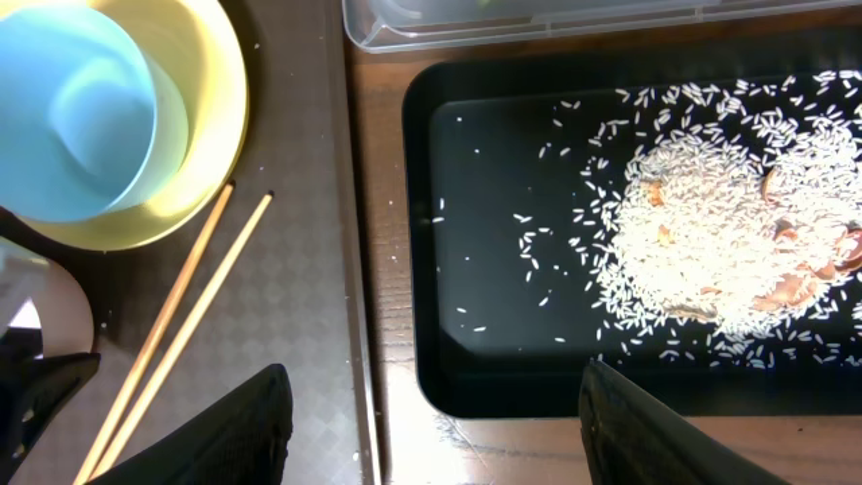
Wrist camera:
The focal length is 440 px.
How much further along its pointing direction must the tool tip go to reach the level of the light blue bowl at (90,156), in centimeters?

21cm from the fingertips.

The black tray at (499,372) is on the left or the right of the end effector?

From what I can see, right.

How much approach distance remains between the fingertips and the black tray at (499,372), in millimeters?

Approximately 138mm.

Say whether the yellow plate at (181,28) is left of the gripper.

Yes.

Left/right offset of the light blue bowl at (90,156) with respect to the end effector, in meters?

That's 0.22m left.

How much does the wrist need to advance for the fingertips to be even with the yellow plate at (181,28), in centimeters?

23cm forward.

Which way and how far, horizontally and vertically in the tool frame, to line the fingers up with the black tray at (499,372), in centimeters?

Move the gripper 4cm right and 11cm down.

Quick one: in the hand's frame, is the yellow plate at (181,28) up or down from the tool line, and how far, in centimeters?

Go 8cm up.

